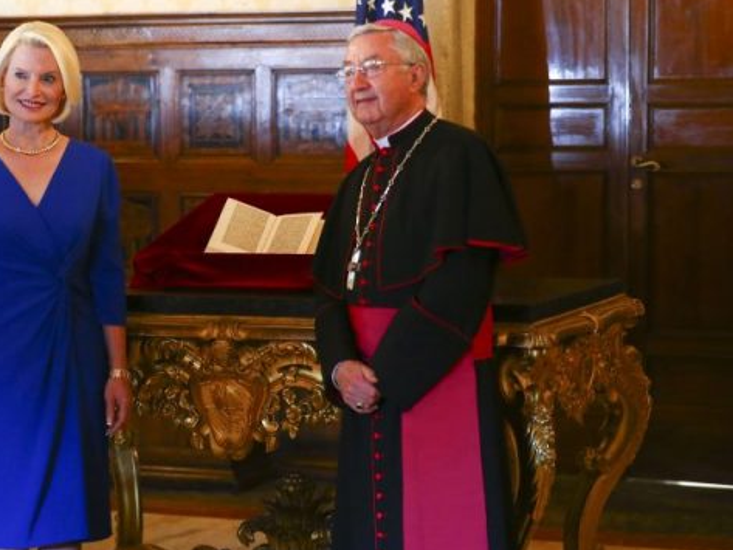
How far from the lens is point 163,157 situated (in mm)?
8018

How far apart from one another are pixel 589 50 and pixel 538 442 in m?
4.01

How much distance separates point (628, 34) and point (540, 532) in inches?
99.1

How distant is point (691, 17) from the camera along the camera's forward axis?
295 inches

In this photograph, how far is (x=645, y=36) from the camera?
7556 millimetres

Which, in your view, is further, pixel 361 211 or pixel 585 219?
pixel 585 219

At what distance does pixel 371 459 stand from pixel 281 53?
4.40m

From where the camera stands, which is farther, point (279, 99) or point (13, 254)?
point (279, 99)

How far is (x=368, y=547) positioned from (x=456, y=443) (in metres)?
0.33

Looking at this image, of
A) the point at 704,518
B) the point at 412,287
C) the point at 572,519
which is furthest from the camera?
the point at 704,518

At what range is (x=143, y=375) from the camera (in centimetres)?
438

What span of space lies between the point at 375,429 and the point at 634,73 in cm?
435

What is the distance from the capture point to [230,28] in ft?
25.7

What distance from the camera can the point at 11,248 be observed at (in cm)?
374

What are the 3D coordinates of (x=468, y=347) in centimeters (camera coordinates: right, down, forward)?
(24, 17, 360)

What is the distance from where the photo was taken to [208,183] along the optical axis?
796 cm

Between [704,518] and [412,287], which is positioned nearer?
[412,287]

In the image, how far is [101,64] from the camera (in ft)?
26.3

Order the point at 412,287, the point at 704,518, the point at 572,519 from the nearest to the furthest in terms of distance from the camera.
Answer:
the point at 412,287 < the point at 572,519 < the point at 704,518

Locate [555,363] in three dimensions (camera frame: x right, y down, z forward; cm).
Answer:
(50, 23, 412)

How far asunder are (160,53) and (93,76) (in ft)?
1.25

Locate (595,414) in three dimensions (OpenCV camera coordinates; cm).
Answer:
(112, 68, 767)

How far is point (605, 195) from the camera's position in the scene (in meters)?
7.72
